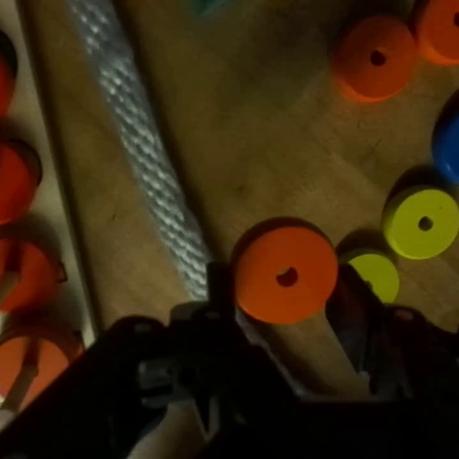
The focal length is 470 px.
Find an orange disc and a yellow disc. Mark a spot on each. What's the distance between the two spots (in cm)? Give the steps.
Orange disc: pixel (286, 266), depth: about 15.4 cm
Yellow disc: pixel (422, 214), depth: about 22.3 cm
Offset across the image: about 8.1 cm
Depth offset = 22.3 - 15.4 = 6.9 cm
Straight-line distance = sqrt(offset across the image^2 + depth offset^2) = sqrt(8.1^2 + 6.9^2) = 10.6 cm
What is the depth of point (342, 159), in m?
0.224
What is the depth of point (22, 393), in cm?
18.5
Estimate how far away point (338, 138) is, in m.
0.221
